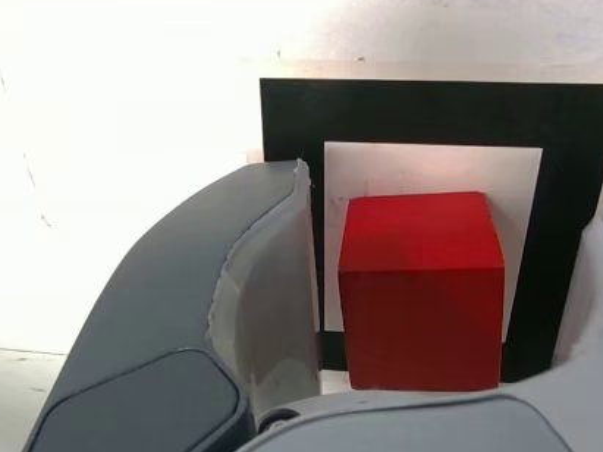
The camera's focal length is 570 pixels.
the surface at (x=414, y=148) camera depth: 16.4 cm
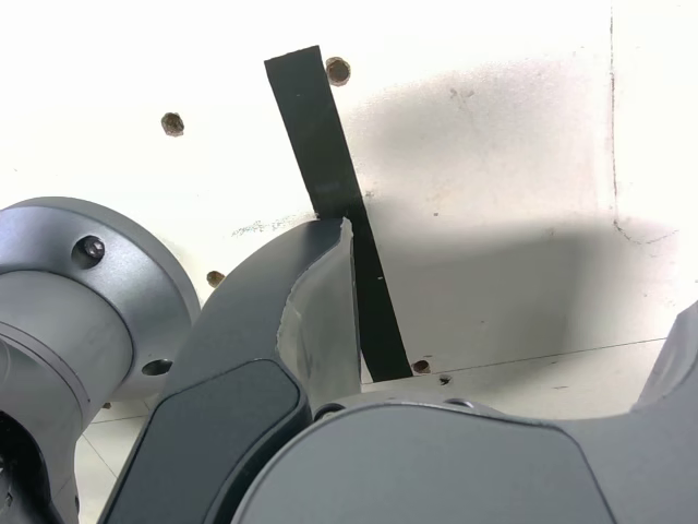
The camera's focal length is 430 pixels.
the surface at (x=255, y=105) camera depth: 15.2 cm
